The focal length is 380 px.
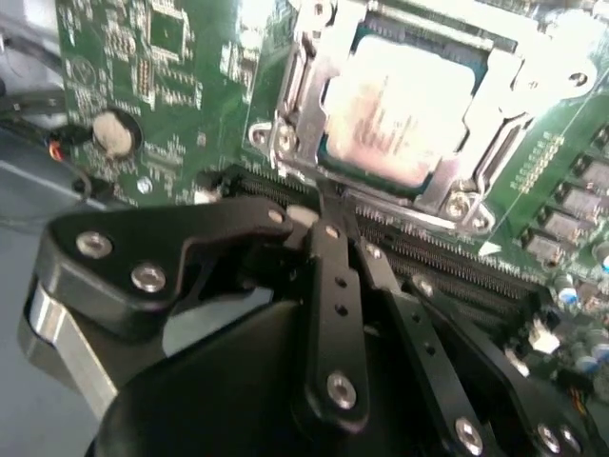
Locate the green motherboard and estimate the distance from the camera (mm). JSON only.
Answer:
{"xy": [182, 86], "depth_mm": 154}

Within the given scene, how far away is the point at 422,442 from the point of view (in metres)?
0.066

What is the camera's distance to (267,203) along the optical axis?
11.6 cm

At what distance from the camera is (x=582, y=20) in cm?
10.6

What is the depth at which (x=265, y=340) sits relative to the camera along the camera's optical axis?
0.074 m

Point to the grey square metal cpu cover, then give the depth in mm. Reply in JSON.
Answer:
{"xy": [297, 90], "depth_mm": 135}

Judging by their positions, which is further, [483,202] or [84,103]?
[84,103]

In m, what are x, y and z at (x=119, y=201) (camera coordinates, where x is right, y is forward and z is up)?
(-0.096, 0.197, 0.013)

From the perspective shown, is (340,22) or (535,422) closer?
(535,422)

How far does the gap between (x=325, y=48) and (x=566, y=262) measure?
121mm

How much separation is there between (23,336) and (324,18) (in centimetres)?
11.9

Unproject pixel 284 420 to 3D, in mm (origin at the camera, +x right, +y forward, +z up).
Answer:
(-3, 61, -31)

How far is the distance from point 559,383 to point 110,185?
238 millimetres

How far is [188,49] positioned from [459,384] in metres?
0.144

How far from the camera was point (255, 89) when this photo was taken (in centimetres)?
14.6

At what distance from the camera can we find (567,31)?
0.354ft

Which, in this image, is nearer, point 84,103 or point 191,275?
point 191,275

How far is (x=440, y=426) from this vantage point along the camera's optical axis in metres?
0.065

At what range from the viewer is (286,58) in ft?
0.446
